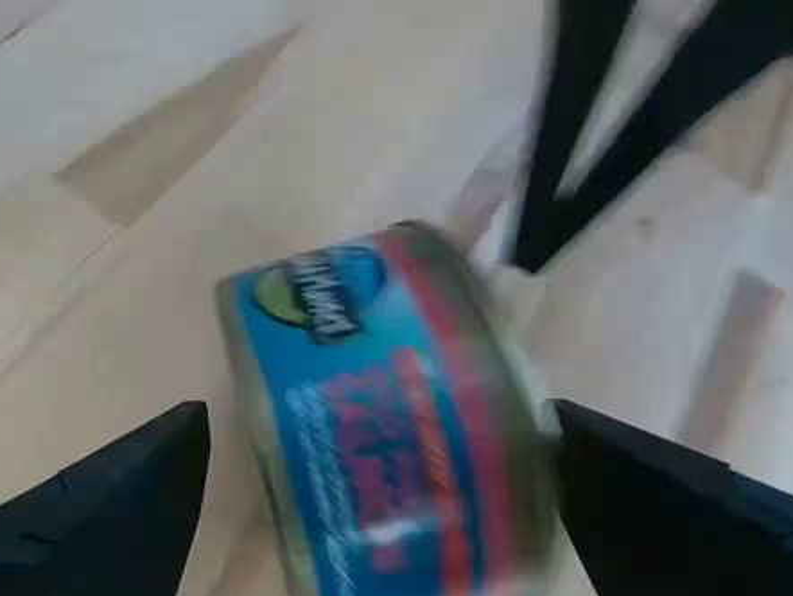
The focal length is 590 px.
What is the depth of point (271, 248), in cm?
18.9
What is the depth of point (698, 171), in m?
0.237
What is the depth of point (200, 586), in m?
0.149
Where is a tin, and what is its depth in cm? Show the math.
Pixel: (390, 406)
Edge pixels: (260, 470), (536, 395)
Apparent span = sqrt((536 - 260)^2 + (470 - 395)^2) = 286 px
True span: about 4.6 cm
Depth = focal length * true span / apparent span = 590 * 4.6 / 286 = 9.5 cm
